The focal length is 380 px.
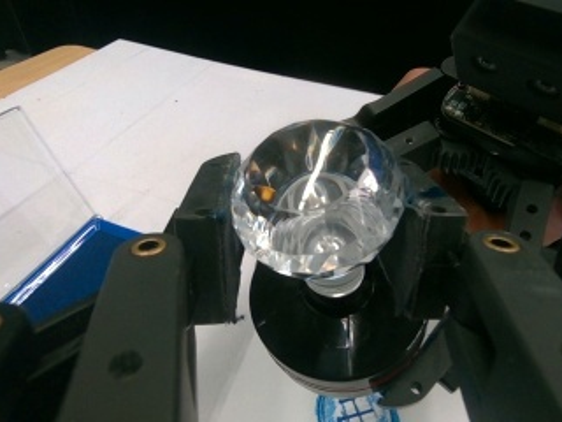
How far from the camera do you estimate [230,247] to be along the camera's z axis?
0.283ft

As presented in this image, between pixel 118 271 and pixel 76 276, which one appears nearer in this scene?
pixel 118 271

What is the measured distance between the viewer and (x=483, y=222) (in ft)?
0.517

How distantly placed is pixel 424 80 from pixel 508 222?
0.068 metres

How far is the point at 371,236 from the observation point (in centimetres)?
7.4

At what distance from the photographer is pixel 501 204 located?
0.458 feet

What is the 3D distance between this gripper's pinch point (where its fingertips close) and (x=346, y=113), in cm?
36.5

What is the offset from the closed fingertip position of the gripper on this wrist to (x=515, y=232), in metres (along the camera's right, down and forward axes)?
(0.068, 0.011, 0.012)

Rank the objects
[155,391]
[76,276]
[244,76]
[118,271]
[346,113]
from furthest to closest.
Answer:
[244,76] > [346,113] > [76,276] > [118,271] > [155,391]

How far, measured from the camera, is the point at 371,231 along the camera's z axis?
7.5 centimetres

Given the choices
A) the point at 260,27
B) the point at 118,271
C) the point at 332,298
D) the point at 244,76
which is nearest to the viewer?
the point at 118,271

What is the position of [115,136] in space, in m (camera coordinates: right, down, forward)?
(-0.162, -0.073, 0.374)

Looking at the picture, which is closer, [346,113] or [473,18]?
[473,18]

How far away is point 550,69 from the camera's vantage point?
0.325ft

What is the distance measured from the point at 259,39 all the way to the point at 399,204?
0.815 m

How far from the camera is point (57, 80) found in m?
0.452

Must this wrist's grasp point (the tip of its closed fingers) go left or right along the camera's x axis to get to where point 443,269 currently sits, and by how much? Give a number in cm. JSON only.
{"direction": "right", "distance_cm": 2.7}

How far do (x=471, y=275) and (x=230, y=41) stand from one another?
0.880m

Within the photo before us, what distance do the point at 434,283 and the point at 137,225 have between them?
251mm

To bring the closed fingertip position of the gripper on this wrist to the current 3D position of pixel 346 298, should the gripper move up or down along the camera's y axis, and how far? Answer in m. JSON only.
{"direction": "down", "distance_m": 0.027}

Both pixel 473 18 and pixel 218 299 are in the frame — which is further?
pixel 473 18

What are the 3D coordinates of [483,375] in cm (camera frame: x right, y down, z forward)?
(3.4, 2.7, 6.2)

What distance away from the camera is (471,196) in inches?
6.34

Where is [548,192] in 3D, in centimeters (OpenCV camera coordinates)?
(8.8, -0.6, 12.3)

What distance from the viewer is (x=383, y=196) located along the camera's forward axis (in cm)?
7.7

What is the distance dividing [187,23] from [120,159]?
2.145ft
